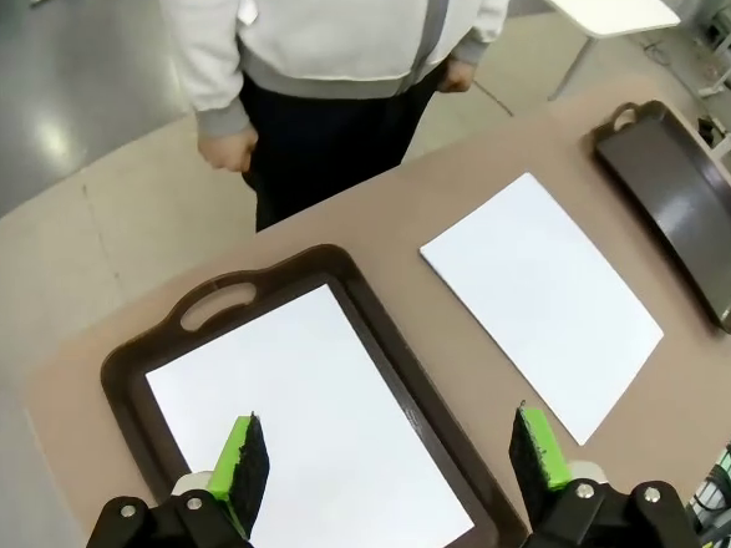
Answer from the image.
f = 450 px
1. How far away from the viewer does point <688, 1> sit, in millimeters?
2629
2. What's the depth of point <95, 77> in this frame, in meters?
1.685
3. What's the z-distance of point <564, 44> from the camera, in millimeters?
2204
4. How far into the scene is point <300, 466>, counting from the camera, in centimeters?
40.1
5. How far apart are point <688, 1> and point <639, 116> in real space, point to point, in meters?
3.643
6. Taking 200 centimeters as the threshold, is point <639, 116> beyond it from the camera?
No.
